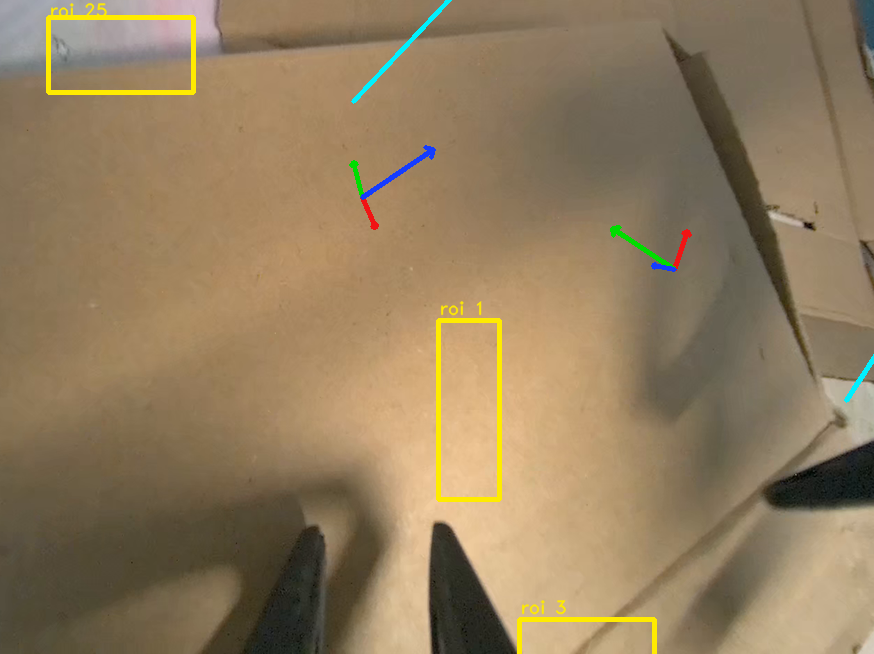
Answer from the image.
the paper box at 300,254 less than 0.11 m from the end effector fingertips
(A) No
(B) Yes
(B) Yes
